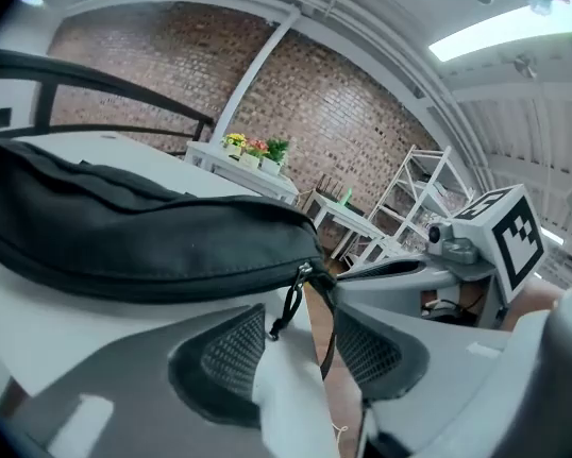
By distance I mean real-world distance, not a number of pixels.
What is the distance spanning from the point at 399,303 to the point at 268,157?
1225 millimetres

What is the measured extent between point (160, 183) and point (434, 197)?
2.252 m

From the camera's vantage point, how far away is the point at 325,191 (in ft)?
6.442

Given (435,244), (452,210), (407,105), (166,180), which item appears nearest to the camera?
(435,244)

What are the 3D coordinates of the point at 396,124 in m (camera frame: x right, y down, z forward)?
(1.411, -1.394, 1.606)

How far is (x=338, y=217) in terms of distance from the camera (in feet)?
4.924

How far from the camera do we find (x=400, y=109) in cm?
151.5

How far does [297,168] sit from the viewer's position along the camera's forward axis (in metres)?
1.845

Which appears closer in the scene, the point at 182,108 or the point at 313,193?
the point at 182,108

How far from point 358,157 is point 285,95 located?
3.763ft

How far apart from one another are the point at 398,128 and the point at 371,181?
2.743 feet

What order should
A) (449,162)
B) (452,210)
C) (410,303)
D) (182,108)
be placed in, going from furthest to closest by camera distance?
(452,210)
(449,162)
(182,108)
(410,303)

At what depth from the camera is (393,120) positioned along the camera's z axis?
1585 mm

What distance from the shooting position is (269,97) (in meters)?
1.488

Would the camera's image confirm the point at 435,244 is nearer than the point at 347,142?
Yes

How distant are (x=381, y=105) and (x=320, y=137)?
0.932 metres

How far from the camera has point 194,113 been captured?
3.802ft

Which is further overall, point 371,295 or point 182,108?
point 182,108

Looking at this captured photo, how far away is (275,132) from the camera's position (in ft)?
5.443

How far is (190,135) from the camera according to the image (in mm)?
1347

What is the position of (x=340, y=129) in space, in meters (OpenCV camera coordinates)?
(0.624, -1.193, 1.654)

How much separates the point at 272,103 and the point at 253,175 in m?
1.148

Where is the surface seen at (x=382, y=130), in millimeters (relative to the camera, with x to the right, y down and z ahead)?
(1199, -1283, 1647)
